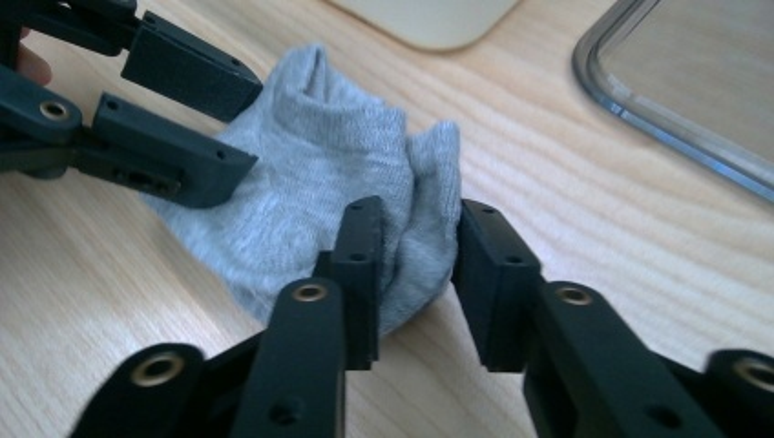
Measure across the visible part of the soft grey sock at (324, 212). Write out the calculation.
True size ≈ 6.8 cm
Edges: (237, 301), (404, 132)
Size in pixels = √((404 − 237)² + (301 − 132)²) = 238 px
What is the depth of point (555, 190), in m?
0.138
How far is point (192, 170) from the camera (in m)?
0.098
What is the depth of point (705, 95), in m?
0.153
